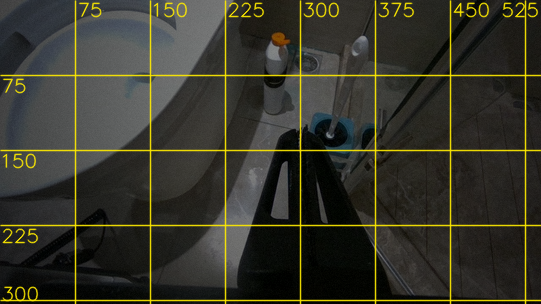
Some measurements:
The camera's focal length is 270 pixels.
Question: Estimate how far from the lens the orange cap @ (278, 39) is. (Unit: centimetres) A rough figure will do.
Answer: 64 centimetres.

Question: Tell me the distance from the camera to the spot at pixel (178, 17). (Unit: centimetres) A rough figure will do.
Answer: 45 centimetres.

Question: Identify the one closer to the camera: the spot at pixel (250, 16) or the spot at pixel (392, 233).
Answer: The spot at pixel (392, 233).

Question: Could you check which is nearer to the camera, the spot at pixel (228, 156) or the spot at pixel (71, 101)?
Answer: The spot at pixel (71, 101).

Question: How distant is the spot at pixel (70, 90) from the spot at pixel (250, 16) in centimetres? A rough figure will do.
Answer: 63 centimetres.

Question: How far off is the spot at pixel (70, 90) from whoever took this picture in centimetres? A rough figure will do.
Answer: 53 centimetres.

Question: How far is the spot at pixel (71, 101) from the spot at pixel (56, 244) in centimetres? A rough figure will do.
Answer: 38 centimetres.

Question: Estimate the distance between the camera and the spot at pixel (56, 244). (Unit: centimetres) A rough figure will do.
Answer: 66 centimetres.

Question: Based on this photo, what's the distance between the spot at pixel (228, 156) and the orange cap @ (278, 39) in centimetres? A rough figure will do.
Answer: 34 centimetres.

